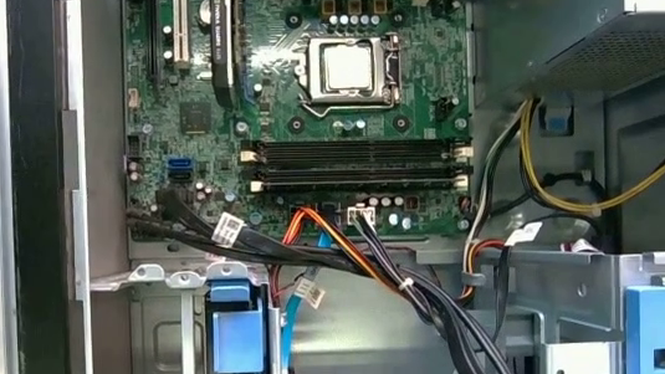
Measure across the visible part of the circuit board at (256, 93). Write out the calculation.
True span ≈ 24.5 cm
Edges: (127, 93), (467, 93)
Apparent span = 467 − 127 = 340 px
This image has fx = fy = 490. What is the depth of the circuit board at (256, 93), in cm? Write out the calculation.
Distance from the camera = focal length × true span / apparent span = 490 × 24.5 / 340 = 35.3 cm
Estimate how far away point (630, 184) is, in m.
0.346
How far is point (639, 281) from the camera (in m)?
0.211
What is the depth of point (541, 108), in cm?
36.6
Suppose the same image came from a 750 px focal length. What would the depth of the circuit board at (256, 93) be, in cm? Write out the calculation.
Distance from the camera = focal length × true span / apparent span = 750 × 24.5 / 340 = 54.0 cm
